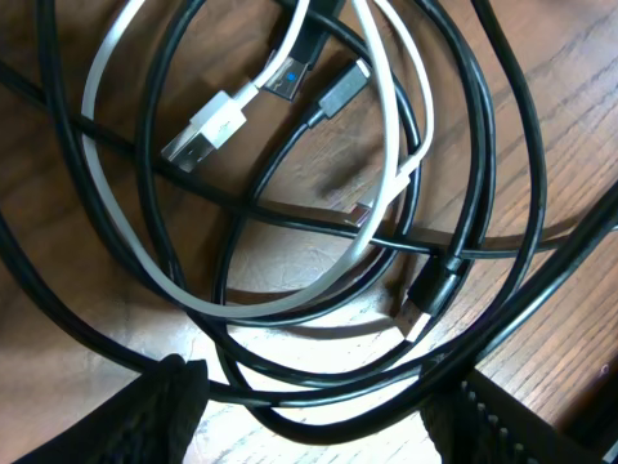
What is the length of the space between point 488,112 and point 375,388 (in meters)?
0.109

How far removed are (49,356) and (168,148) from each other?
0.073 metres

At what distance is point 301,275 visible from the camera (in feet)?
0.485

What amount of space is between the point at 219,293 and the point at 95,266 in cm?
3.8

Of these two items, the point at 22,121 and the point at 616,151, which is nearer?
the point at 22,121

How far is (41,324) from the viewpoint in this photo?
0.413 ft

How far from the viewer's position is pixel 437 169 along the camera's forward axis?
0.519 feet

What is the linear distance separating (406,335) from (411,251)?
3.3cm

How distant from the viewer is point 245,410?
14.8 cm

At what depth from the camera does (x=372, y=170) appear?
0.494 feet

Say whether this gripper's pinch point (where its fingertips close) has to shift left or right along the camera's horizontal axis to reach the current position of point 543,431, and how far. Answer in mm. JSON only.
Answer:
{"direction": "right", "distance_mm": 35}

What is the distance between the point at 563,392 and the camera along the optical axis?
19.2cm

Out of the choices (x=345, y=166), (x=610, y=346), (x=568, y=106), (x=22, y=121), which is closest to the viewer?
(x=22, y=121)

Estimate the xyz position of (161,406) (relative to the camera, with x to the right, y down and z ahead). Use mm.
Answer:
(-25, 29, 70)

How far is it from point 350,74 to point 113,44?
2.84 inches

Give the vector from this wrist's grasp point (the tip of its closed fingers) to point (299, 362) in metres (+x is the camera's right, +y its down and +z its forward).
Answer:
(-0.003, 0.013, 0.056)

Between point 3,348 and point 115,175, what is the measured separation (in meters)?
0.061

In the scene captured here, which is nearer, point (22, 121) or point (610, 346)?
point (22, 121)

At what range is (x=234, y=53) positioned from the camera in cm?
13.2

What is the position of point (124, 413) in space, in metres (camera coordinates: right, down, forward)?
(-0.028, 0.028, 0.064)

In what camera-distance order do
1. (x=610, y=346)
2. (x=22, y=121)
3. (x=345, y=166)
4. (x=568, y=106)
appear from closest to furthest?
(x=22, y=121) → (x=345, y=166) → (x=568, y=106) → (x=610, y=346)

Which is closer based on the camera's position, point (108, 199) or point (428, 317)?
point (108, 199)

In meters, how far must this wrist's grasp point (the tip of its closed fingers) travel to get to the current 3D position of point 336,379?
0.061

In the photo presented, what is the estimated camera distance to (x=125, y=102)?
12.5 centimetres

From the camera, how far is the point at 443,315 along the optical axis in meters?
0.166

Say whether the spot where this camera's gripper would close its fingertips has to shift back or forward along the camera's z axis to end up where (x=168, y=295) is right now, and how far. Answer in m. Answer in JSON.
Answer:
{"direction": "forward", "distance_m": 0.035}

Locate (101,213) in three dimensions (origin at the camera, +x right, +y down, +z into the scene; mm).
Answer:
(-61, -5, 123)
